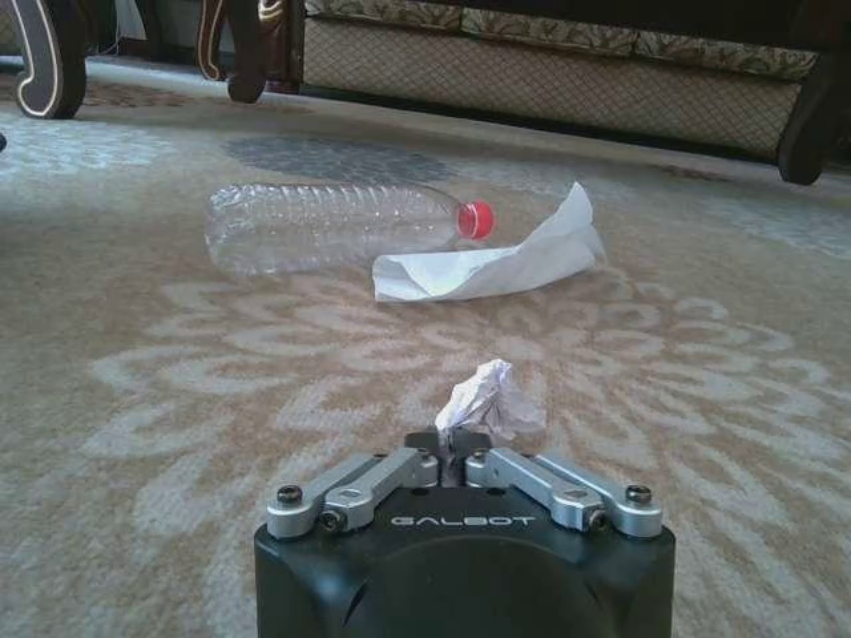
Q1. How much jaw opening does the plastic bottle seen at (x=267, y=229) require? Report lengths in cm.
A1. 5.9 centimeters.

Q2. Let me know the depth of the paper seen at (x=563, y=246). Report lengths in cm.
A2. 39.7 centimeters.

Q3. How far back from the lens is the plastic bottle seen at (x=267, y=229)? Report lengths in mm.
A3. 361 millimeters.

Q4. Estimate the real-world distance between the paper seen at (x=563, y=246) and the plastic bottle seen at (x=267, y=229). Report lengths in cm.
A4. 21.8 centimeters.

